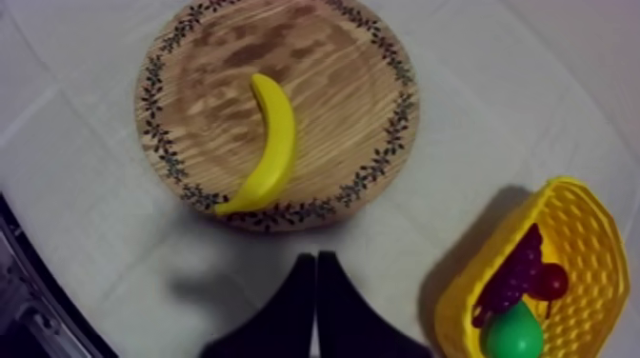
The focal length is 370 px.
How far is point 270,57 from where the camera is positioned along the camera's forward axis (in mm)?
382

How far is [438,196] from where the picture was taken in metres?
0.380

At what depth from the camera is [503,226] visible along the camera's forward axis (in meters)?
0.320

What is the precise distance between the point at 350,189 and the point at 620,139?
0.467 metres

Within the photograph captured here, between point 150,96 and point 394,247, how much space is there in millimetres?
293

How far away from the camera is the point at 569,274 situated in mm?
374

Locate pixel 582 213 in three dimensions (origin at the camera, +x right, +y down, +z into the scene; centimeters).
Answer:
(26.9, 3.5, 32.9)

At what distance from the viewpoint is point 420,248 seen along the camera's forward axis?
364 mm

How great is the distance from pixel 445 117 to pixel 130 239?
0.358 meters

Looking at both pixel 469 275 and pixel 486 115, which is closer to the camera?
pixel 469 275

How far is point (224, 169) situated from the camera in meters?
0.342

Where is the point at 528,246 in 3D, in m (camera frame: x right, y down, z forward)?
(0.199, 0.066, 0.332)

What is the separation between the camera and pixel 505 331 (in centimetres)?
31.7

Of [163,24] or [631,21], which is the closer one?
[163,24]

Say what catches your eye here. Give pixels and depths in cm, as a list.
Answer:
- pear [510, 338]: 31.1 cm
- small red fruit [550, 282]: 34.7 cm

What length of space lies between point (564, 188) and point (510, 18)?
294 millimetres

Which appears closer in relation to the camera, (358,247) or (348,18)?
(358,247)

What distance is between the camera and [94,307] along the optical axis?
29.3cm
